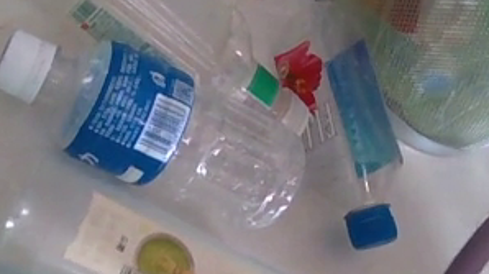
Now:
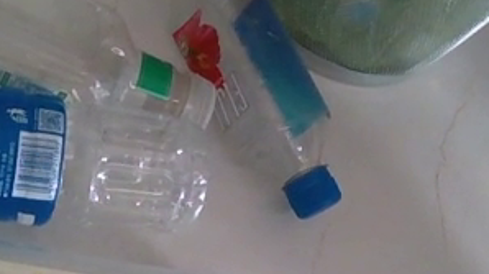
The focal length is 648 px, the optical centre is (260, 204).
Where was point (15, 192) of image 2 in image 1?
[137, 145]
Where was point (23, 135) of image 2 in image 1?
[160, 97]
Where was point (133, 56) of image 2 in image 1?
[250, 61]
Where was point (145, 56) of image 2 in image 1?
[258, 65]
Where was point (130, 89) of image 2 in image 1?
[241, 90]
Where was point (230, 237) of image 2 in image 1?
[288, 248]
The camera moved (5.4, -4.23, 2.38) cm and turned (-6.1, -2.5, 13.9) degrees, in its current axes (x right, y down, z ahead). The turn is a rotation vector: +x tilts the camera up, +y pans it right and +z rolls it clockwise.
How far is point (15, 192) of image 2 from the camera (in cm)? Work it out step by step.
In image 1: (137, 145)
Lens distortion: small
Corrected for the turn = (137, 145) rotated by (6.1, 2.5, -13.9) degrees = (145, 104)
Parallax in x = 145 − 15 = 130 px
Pixels from centre = 145 − 260 = -115 px
Depth = (focal length × move right − pixels from centre × move ahead) / parallax = (648 × 5.4 − (-115) × 2.38) / 130 = (3499.2 − (-273.7)) / 130 = 3772.9 / 130 = 29.0 cm
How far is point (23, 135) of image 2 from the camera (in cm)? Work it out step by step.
In image 1: (160, 97)
Lens distortion: small
Corrected for the turn = (160, 97) rotated by (6.1, 2.5, -13.9) degrees = (155, 51)
Parallax in x = 155 − 23 = 132 px
Pixels from centre = 155 − 260 = -105 px
Depth = (focal length × move right − pixels from centre × move ahead) / parallax = (648 × 5.4 − (-105) × 2.38) / 132 = (3499.2 − (-249.9)) / 132 = 3749.1 / 132 = 28.4 cm
